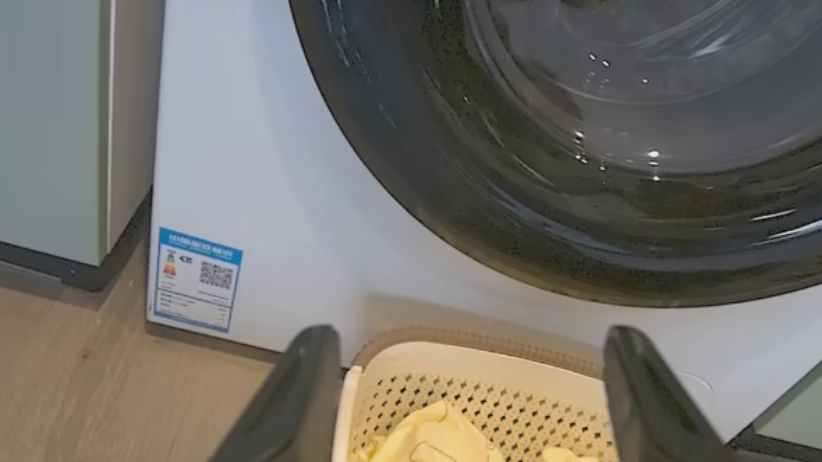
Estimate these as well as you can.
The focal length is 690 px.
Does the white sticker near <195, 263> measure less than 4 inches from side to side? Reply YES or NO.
YES

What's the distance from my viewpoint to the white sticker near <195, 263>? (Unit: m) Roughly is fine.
0.57 meters

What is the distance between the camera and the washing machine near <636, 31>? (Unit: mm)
443 millimeters

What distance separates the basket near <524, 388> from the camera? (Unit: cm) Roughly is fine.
61 centimeters

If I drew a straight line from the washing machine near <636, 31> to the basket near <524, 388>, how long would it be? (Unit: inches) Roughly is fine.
12 inches

